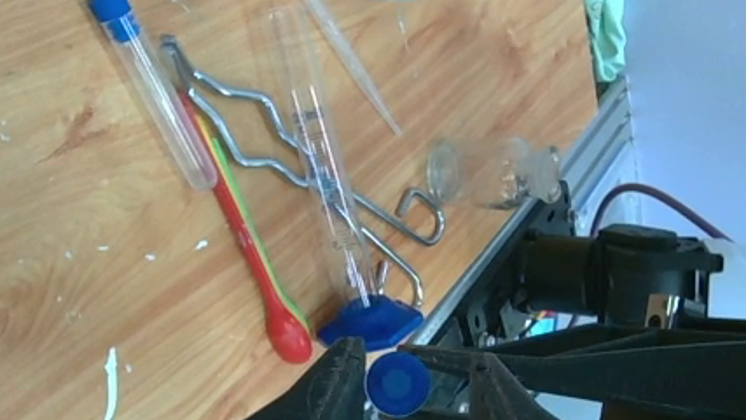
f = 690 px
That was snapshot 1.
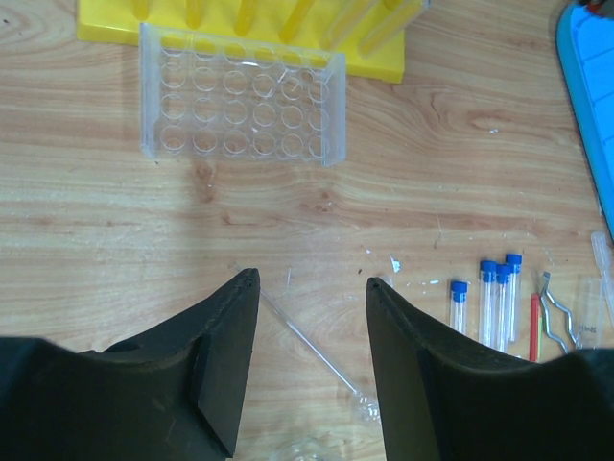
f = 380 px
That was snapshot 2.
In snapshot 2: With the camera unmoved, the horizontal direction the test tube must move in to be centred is left.
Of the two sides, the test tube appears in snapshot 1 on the left.
